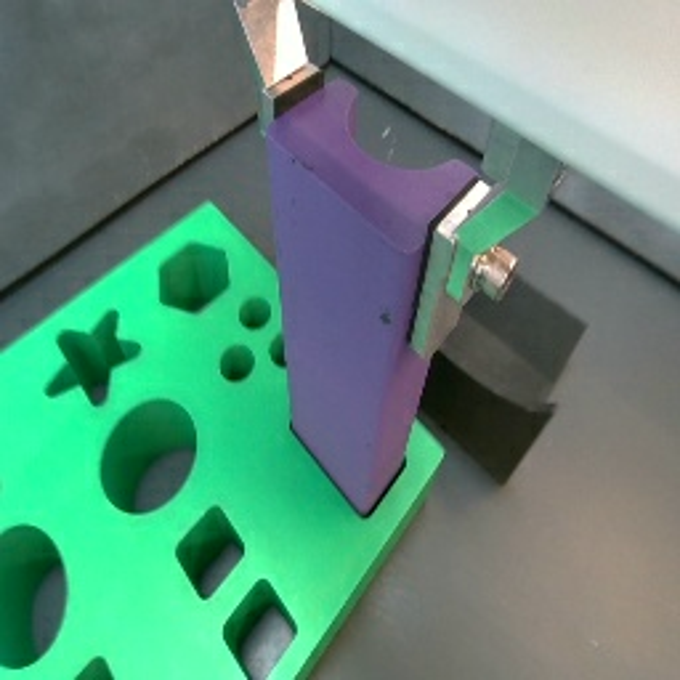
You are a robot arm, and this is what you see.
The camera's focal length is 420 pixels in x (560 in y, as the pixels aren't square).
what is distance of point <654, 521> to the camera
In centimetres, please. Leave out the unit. 26.8
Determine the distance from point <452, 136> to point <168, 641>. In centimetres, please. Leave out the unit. 43.2
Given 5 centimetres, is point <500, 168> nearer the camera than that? Nope.
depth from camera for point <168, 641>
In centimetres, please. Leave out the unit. 18.9
